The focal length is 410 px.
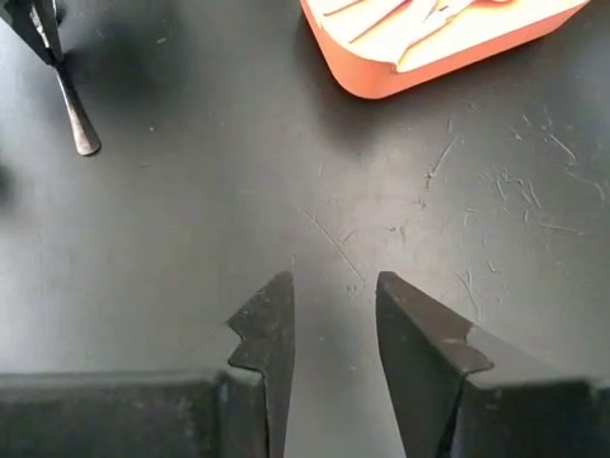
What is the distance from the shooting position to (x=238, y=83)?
12.55 inches

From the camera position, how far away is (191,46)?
32.8 centimetres

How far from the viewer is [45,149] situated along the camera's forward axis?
318mm

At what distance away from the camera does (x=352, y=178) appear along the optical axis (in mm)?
299

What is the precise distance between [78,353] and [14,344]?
5.0 centimetres

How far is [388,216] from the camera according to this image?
0.960ft

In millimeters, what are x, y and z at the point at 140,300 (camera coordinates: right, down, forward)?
(-118, 51, 291)

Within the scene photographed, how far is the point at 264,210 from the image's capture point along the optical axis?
29.8 cm

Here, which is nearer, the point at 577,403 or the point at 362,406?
the point at 577,403

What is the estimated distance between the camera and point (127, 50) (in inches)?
13.03

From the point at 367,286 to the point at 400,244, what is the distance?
0.037m

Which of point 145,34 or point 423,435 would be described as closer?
point 423,435

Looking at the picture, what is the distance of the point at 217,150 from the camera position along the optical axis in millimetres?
309

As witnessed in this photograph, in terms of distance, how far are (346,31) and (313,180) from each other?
11.8 cm

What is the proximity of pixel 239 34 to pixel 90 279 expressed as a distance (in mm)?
220

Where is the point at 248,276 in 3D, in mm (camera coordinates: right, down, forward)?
(-40, 34, 290)

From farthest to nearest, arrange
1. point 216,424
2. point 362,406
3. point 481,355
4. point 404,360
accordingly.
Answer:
point 362,406, point 404,360, point 481,355, point 216,424

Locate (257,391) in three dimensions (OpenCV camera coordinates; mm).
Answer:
(-6, 21, 52)

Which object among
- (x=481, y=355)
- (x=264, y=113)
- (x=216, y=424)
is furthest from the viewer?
(x=264, y=113)

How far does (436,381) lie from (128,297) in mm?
267

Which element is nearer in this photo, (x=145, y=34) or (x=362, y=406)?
(x=362, y=406)

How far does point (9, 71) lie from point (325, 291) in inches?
12.47

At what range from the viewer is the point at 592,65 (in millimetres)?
305
